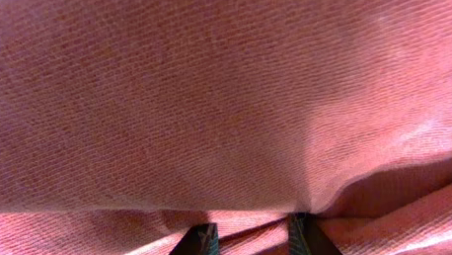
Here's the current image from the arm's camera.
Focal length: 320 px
The TCP reaches the cloth at column 230, row 84 after a tool-frame translation of 0.4 cm to the left, 5.0 cm up and 0.8 cm back.
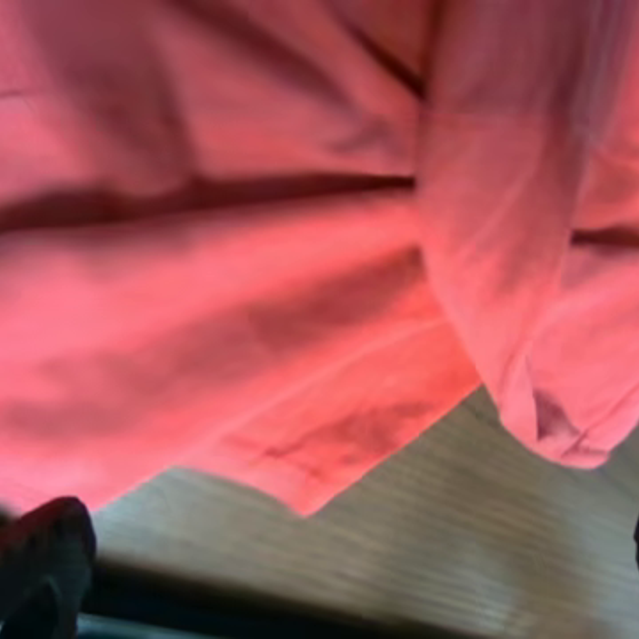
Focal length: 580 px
The TCP reaches the red cloth at column 400, row 201 after a tool-frame translation of 1.1 cm to the right, 2.8 cm up and 10.2 cm forward.
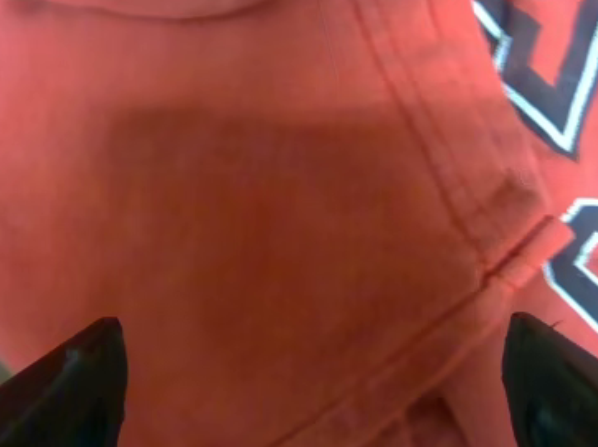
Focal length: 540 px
The TCP reaches the T-shirt at column 266, row 111 after a tool-frame translation of 1.1 cm to the left, 2.9 cm up and 5.2 cm forward.
